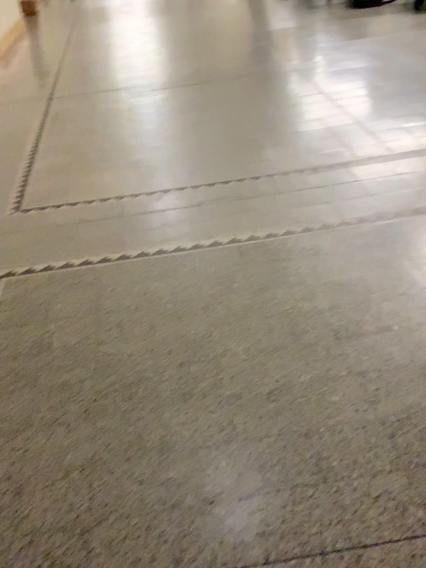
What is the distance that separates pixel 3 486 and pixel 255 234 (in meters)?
1.61

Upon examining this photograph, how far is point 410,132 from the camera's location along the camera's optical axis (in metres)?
3.93

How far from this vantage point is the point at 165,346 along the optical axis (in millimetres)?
2255

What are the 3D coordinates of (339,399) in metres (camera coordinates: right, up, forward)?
(0.37, -0.34, 1.93)

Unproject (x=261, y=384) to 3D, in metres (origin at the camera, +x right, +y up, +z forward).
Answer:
(0.15, -0.31, 2.03)

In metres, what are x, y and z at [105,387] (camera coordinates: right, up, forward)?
(-0.34, -0.33, 2.09)

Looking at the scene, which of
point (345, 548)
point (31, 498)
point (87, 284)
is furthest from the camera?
point (87, 284)

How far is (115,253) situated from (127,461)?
130cm

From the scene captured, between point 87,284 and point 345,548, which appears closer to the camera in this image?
point 345,548

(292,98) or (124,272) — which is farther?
(292,98)

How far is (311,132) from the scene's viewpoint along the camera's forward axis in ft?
13.5

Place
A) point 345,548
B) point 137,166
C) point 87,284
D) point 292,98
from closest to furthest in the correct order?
point 345,548 < point 87,284 < point 137,166 < point 292,98

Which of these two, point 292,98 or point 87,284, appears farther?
point 292,98

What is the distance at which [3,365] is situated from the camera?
2.25 meters

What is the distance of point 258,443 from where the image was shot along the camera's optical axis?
181 centimetres

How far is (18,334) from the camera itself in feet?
7.90

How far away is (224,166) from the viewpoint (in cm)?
374

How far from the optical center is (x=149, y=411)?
6.46 ft

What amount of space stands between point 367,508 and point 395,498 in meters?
0.08

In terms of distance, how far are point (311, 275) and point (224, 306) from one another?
39cm

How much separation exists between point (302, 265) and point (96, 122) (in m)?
2.64

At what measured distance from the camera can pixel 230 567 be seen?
1.47 meters

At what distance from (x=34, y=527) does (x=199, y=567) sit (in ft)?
1.44
